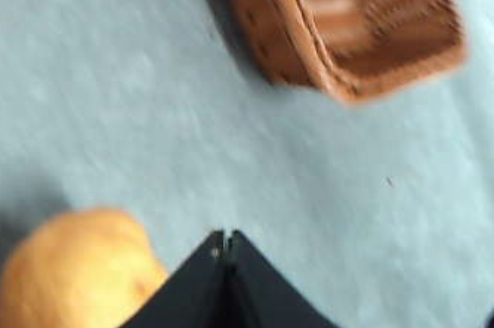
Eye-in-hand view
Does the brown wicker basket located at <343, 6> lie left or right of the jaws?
Right
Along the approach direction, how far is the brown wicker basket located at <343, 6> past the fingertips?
About 38.9 cm
